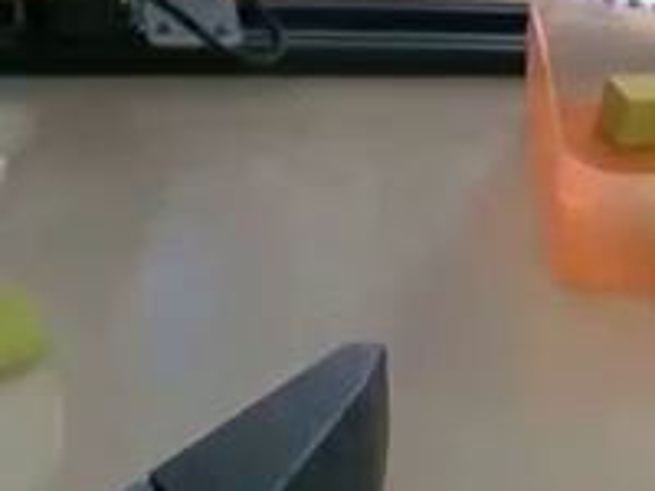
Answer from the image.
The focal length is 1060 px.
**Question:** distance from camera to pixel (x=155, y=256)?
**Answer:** The depth is 0.476 meters.

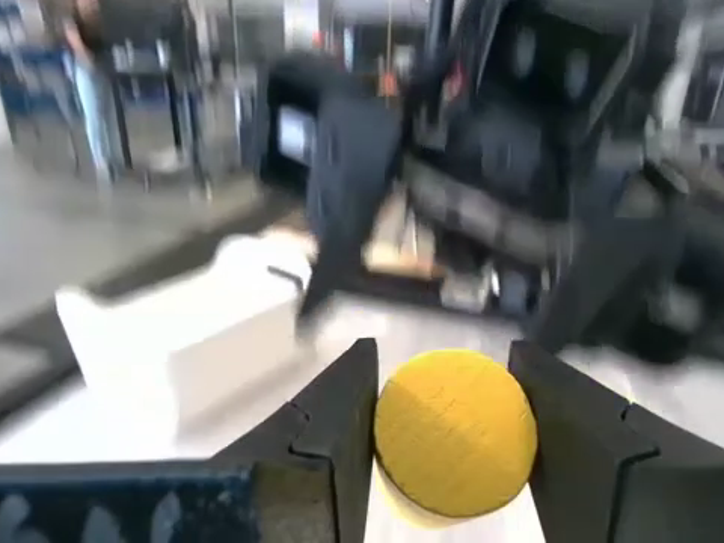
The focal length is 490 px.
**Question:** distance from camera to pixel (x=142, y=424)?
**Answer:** The depth is 0.380 meters.

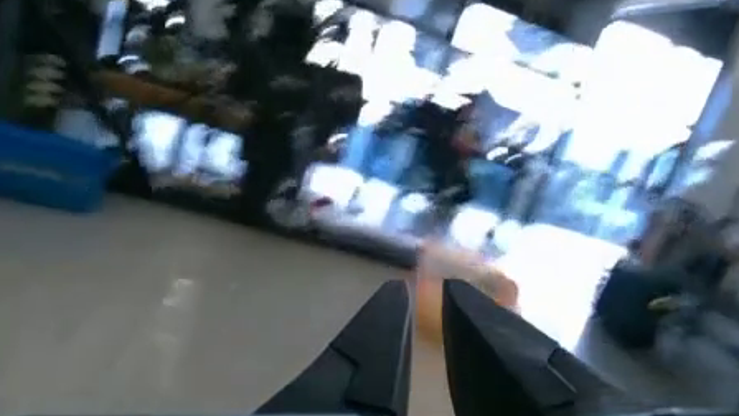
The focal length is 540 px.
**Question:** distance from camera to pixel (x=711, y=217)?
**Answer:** The depth is 2.852 meters.

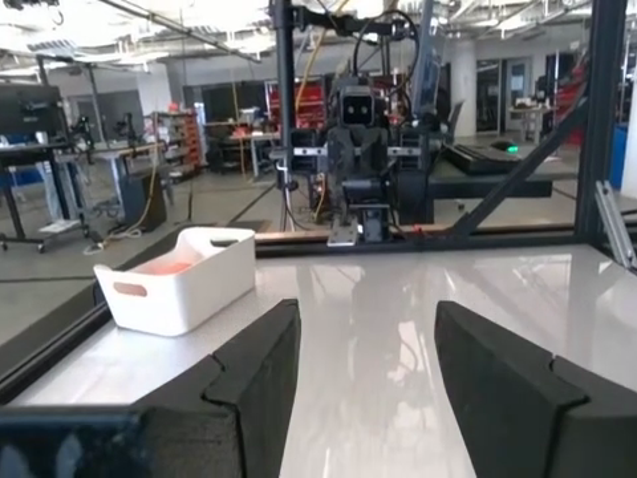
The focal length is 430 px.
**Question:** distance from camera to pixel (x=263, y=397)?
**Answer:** The depth is 0.069 meters.

